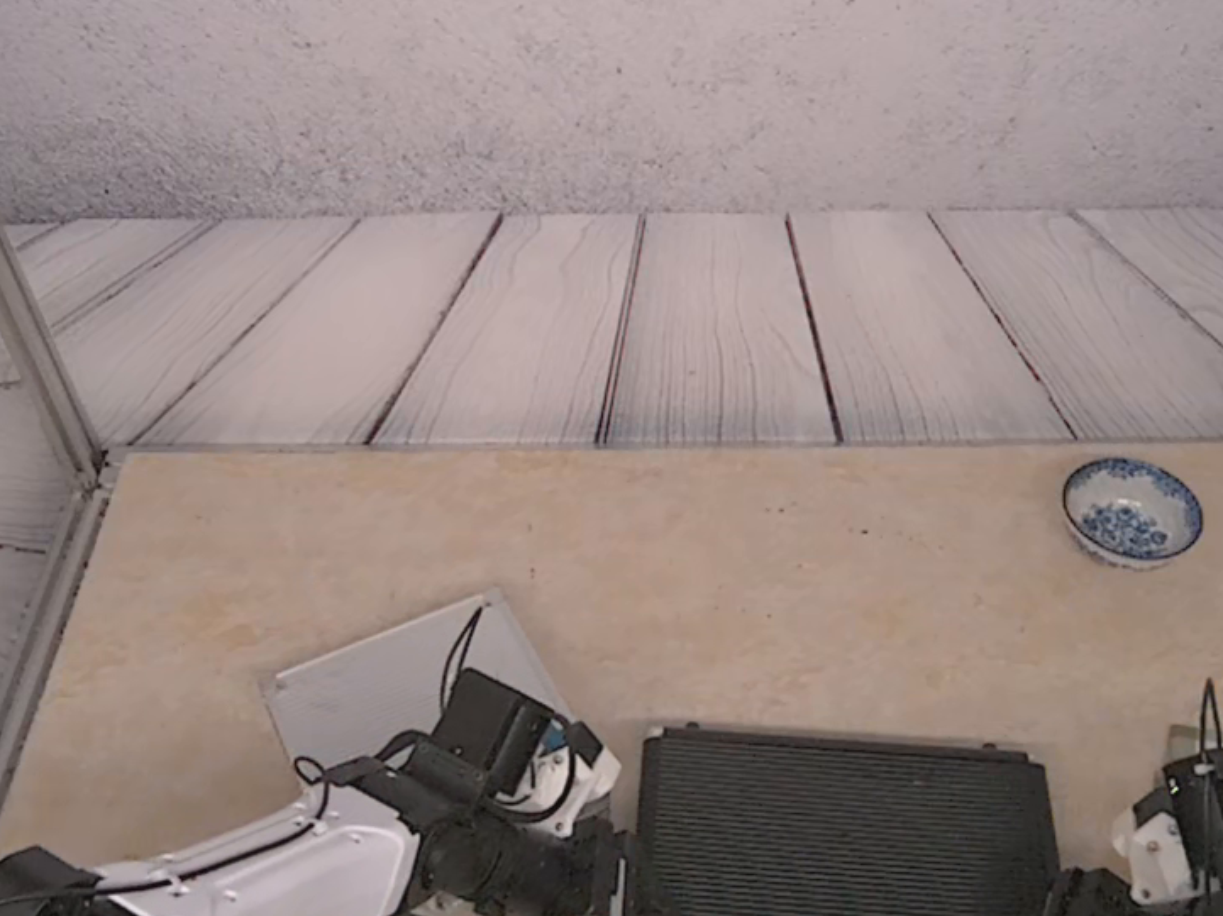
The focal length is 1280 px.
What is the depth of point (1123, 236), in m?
1.09
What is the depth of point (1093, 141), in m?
1.03
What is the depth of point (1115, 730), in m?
1.03
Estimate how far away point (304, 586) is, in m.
1.14
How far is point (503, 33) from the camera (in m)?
0.96
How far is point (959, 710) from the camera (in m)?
1.05
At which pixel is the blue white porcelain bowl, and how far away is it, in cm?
(1137, 515), 115.7 cm
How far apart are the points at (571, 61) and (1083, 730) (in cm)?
66.3
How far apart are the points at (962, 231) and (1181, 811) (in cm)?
56.6
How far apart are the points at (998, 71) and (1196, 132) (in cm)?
17.7
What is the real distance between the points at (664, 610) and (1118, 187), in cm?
51.9
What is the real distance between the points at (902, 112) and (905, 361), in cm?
25.9
